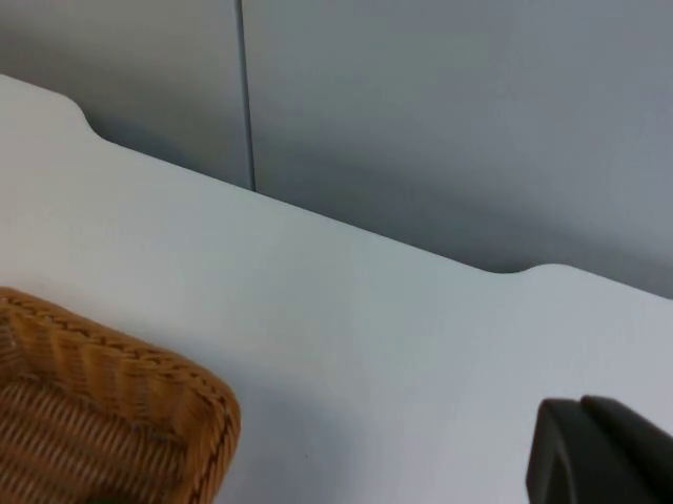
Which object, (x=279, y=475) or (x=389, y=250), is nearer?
(x=279, y=475)

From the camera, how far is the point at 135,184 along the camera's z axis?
516 mm

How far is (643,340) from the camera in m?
0.485

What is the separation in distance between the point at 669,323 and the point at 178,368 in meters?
0.366

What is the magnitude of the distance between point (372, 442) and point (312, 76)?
0.896 ft

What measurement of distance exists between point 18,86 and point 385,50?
32.5cm

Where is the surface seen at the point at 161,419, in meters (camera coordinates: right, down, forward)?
(-0.111, 0.096, 0.412)

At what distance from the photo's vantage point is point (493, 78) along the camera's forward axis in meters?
0.432

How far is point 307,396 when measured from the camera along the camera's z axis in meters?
0.440

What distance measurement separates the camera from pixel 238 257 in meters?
0.490

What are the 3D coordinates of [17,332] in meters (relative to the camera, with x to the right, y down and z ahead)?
(-0.201, 0.039, 0.409)

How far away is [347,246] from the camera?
505mm

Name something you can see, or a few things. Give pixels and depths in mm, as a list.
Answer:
- basket (116, 408): 416 mm

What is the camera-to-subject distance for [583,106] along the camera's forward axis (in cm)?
42.6

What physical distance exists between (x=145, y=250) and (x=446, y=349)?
0.237 m

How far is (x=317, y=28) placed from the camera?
0.451 metres
